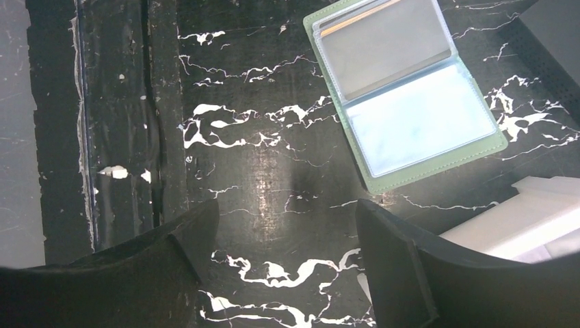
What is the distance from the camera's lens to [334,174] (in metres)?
0.25

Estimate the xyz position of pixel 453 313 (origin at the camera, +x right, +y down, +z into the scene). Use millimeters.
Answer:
(35, 31, 62)

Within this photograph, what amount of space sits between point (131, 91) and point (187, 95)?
0.06m

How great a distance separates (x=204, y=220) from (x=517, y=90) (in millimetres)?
252

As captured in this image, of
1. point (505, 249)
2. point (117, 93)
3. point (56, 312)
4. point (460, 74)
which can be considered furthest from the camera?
point (117, 93)

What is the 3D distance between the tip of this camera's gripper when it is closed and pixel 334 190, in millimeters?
113

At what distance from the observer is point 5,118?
0.29 m

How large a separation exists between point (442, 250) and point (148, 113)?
0.905 ft

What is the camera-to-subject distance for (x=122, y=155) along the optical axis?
28.3cm

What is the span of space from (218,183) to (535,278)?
245 mm

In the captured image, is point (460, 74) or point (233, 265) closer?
point (460, 74)

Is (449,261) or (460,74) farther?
(460,74)

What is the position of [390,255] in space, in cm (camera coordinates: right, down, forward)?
(3.3, 2.9, 9.8)

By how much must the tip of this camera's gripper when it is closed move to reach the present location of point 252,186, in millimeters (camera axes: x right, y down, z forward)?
(-26, -1, 114)

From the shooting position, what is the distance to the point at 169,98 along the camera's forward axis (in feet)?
0.90

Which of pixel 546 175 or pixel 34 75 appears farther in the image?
pixel 34 75

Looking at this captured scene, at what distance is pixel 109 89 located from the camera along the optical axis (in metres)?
0.28

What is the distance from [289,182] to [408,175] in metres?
0.10

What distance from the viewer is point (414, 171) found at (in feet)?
0.73

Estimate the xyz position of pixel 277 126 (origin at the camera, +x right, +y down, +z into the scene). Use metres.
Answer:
(-0.011, -0.036, 0.258)

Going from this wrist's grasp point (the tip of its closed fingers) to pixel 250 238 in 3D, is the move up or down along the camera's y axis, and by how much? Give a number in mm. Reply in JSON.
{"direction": "down", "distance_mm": 46}

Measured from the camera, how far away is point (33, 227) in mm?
295

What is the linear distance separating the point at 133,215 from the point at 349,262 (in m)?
0.21

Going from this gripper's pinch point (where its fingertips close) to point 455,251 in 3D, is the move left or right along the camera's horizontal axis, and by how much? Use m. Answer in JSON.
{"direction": "right", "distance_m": 0.052}

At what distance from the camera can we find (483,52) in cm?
23.2

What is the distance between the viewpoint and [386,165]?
228mm

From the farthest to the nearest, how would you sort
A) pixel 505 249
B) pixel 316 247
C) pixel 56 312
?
1. pixel 316 247
2. pixel 505 249
3. pixel 56 312
